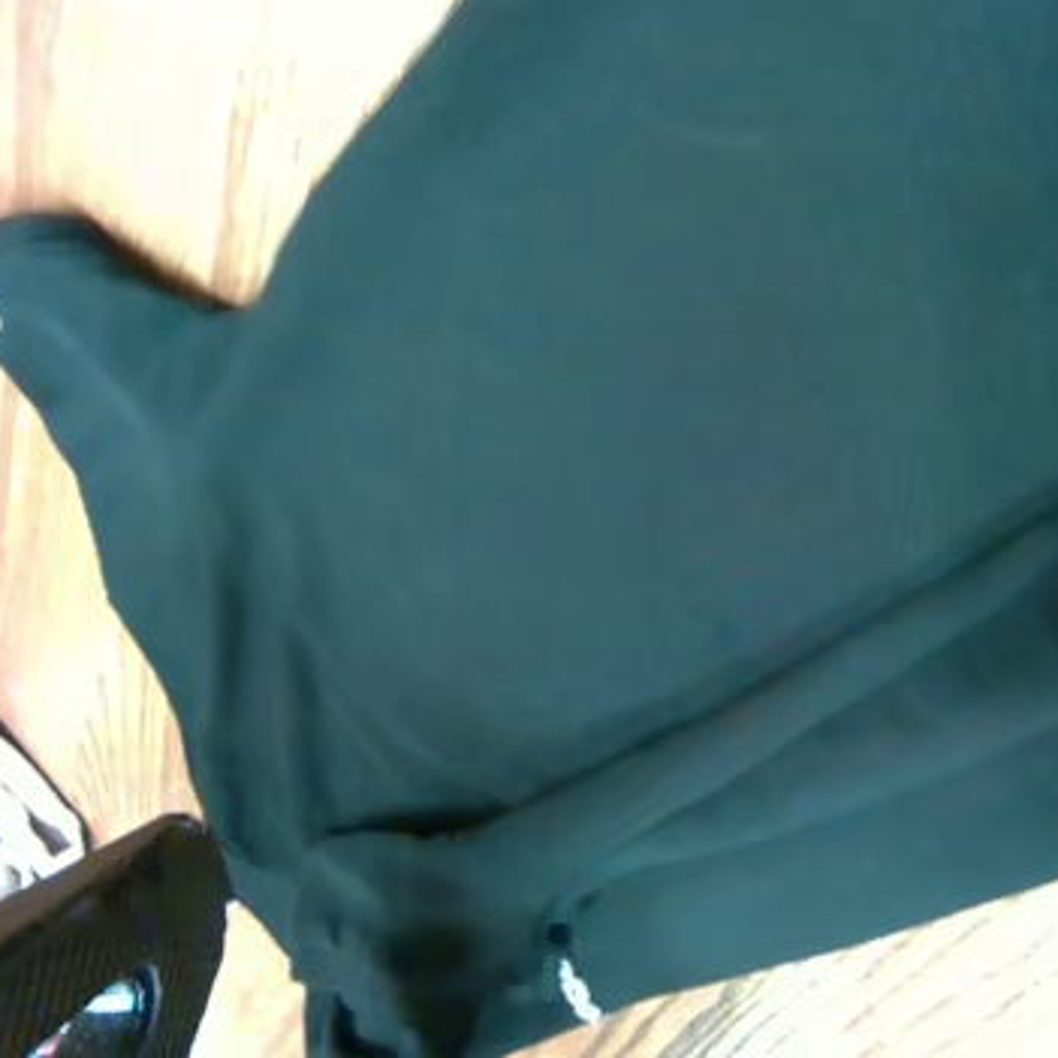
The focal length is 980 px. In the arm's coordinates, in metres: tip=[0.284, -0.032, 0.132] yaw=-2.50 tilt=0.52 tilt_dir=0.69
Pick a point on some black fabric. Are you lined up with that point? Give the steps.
Black fabric: pixel (905, 438)
Spot straight below the gripper: (1015, 421)
Error right in the image ~ -0.023 m
Error up in the image ~ -0.009 m
Image right, in the arm's axes = (cos(yaw), sin(yaw)) = (cos(-2.50), sin(-2.50)) = (-0.801, -0.598)
Image up, in the arm's axes = (-sin(yaw), cos(yaw)) = (0.598, -0.801)
Move = error right * image right + error up * image up = -0.023 * (-0.801, -0.598) + (-0.009) * (0.598, -0.801) = (0.013, 0.021) m
New position = tip + move = (0.284, -0.032) + (0.013, 0.021) = (0.297, -0.011) m
Distance to move = sqrt(0.013**2 + 0.021**2) = 0.025 m
Lined up (within 0.02 m)? 0.025 >= 0.02, so no
